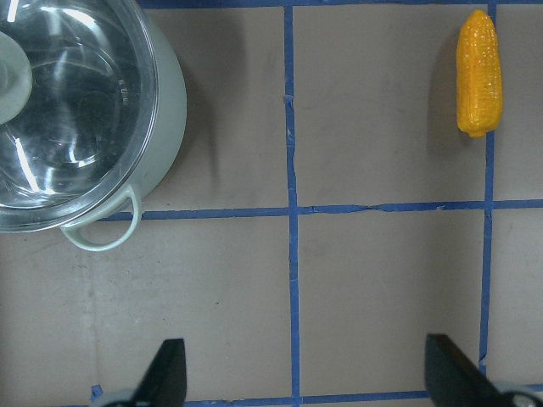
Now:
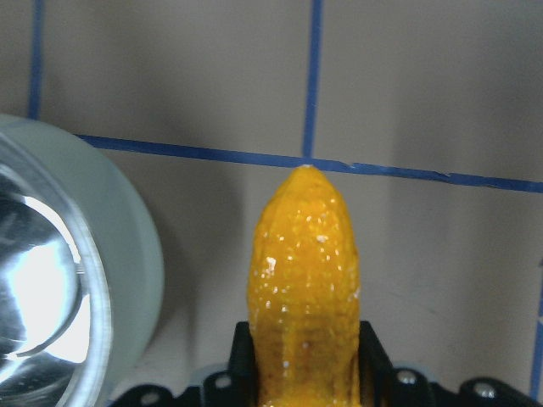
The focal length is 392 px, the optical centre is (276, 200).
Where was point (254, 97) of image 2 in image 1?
out of view
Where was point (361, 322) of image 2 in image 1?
on the gripper
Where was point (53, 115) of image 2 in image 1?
out of view
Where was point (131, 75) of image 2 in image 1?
out of view
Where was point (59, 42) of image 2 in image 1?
out of view
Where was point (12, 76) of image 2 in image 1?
out of view
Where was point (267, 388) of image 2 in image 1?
moved
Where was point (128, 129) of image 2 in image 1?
out of view
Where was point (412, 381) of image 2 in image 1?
on the gripper
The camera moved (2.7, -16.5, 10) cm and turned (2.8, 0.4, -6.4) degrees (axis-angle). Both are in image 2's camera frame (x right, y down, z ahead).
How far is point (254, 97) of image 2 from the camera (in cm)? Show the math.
Same point in image 1: out of view, so can't triangulate
Depth ≈ 34.8 cm
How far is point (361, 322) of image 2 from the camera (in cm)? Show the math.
Same point in image 1: it moves with the camera, so can't triangulate
Depth ≈ 15.5 cm
